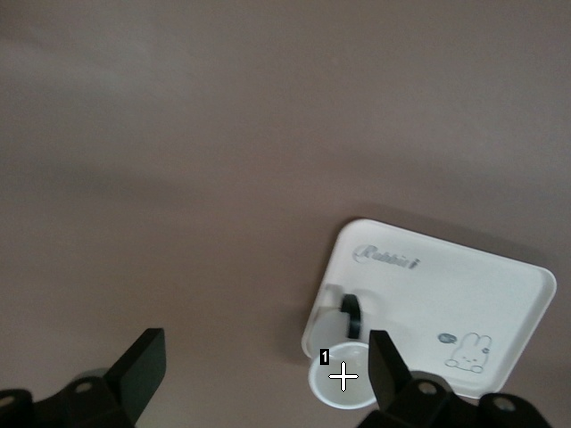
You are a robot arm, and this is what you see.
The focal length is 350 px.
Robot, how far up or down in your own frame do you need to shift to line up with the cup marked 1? Roughly 17.2cm down.
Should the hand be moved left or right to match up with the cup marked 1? The cup marked 1? right.
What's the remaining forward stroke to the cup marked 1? About 27.6cm along the axis.
